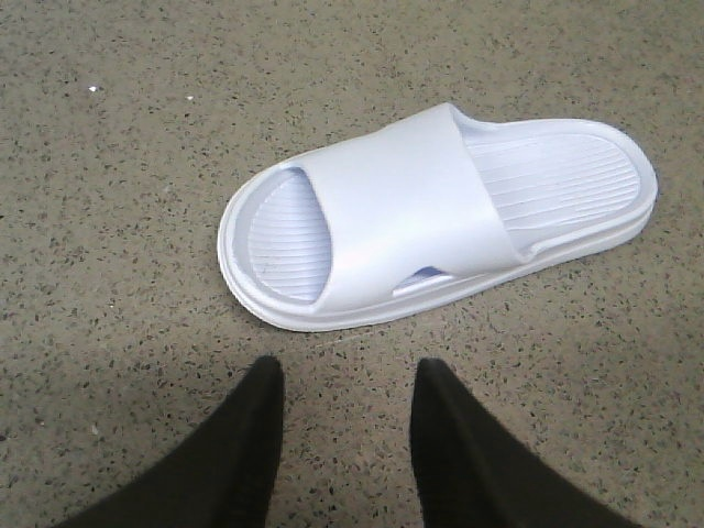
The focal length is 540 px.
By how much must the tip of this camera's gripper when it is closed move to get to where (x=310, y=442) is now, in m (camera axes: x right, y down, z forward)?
(-0.018, 0.055, 0.124)

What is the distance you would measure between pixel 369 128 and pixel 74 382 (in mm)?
203

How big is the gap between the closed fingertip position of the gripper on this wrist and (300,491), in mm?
137

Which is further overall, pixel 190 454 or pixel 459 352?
pixel 459 352

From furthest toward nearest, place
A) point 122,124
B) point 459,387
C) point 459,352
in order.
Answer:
point 122,124 > point 459,352 > point 459,387

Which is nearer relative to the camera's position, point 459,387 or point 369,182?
point 459,387

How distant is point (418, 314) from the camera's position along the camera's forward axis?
0.275 meters

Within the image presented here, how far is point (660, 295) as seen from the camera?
0.299m

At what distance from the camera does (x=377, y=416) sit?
0.249 m

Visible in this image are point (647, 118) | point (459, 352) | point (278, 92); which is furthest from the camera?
point (647, 118)

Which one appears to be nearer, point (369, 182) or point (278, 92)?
point (369, 182)

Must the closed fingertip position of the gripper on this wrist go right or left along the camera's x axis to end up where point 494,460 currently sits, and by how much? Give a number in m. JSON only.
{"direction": "right", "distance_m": 0.021}

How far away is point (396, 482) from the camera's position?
23.7 cm

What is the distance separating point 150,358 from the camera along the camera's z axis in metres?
0.247

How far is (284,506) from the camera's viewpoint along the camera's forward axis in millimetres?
227

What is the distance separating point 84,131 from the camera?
297 mm

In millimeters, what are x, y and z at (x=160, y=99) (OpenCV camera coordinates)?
(-111, -82, 313)

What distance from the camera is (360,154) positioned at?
261mm

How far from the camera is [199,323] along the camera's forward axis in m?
0.257

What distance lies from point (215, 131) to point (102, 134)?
0.194 ft

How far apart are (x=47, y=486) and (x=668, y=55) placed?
1.479ft

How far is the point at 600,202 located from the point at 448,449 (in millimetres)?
230

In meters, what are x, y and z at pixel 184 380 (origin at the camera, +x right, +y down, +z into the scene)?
(-0.076, 0.062, 0.245)

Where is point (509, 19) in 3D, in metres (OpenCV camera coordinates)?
(0.111, -0.157, 0.386)

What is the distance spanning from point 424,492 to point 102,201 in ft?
0.756

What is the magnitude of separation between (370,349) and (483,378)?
0.057 metres

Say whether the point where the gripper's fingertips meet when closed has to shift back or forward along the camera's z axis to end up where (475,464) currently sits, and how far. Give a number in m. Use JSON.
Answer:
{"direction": "back", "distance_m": 0.035}
